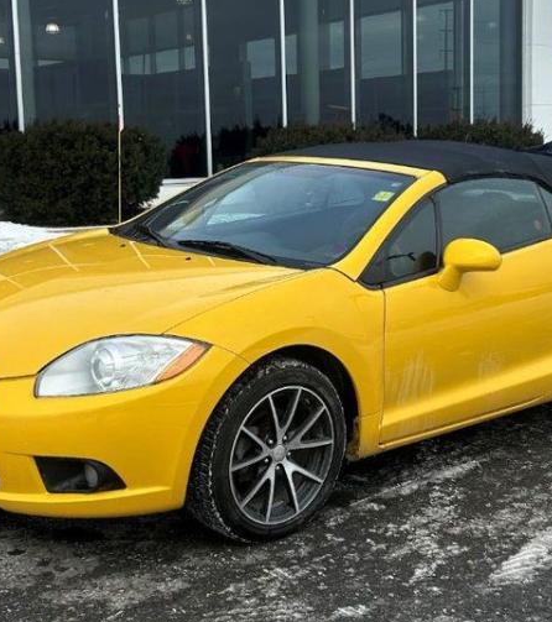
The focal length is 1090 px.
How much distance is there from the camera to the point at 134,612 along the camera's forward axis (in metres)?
3.55

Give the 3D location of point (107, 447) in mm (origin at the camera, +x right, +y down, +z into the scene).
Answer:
(-583, 470, 3754)

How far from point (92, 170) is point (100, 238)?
884 cm

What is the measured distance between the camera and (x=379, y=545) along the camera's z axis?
413 cm

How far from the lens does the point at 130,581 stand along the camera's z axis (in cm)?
379

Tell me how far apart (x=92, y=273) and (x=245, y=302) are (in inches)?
32.6

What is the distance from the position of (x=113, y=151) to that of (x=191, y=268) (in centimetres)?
1029

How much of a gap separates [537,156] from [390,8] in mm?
15529

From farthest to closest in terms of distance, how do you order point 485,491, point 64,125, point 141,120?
1. point 141,120
2. point 64,125
3. point 485,491

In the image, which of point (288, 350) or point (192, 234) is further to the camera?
point (192, 234)

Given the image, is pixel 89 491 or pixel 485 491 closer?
pixel 89 491

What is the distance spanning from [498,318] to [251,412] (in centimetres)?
151

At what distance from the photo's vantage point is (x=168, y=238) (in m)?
5.28

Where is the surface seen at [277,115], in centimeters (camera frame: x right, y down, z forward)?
(3, -340, 1928)

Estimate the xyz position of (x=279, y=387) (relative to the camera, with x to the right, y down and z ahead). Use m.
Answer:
(0.01, 0.29, 4.11)

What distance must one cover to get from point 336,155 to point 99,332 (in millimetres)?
2053

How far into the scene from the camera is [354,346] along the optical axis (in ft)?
14.4

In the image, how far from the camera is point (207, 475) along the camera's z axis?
394 cm

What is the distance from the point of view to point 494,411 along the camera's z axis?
510cm

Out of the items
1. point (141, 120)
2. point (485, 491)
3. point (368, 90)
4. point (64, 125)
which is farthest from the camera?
point (368, 90)

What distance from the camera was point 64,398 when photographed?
378cm

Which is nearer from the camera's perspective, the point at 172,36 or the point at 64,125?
the point at 64,125

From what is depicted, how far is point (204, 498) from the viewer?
3.95 m
